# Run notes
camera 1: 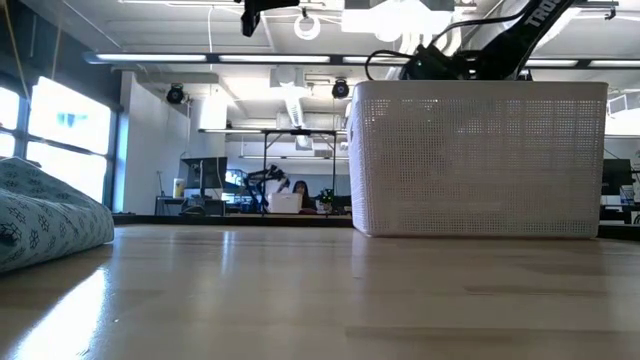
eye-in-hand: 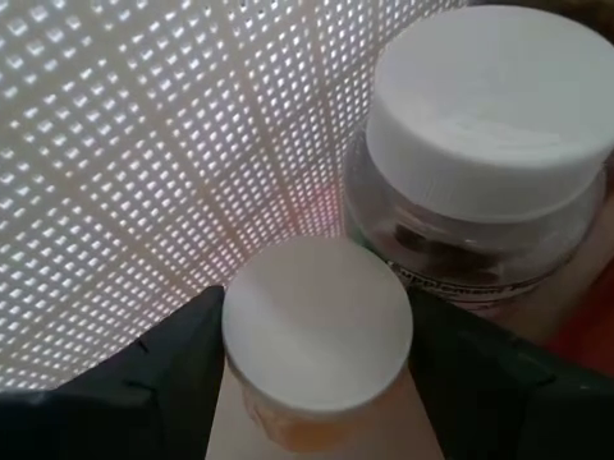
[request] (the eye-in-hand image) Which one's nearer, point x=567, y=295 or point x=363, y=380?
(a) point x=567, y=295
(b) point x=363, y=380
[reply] b
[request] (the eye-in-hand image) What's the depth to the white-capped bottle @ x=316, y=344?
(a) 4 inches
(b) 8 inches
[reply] a
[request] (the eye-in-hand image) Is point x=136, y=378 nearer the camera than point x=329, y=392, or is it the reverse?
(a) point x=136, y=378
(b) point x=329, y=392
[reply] a
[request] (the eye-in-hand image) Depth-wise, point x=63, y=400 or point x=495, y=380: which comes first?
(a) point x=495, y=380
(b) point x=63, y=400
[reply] b
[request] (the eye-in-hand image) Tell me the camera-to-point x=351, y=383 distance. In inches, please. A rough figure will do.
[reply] 3 inches
